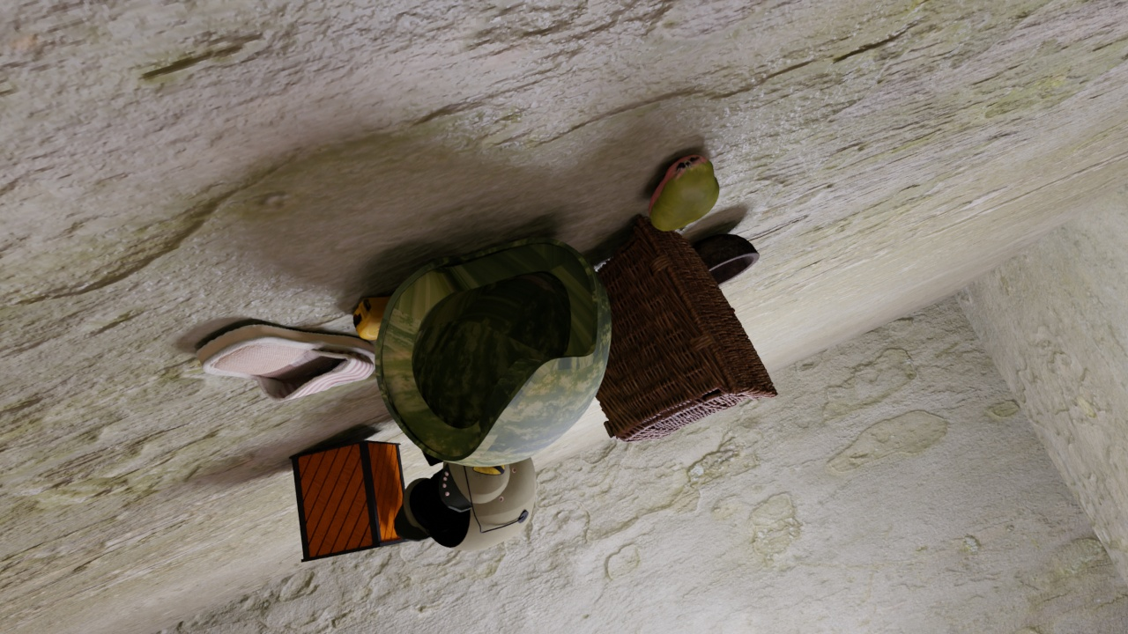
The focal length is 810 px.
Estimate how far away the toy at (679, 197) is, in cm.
89.4
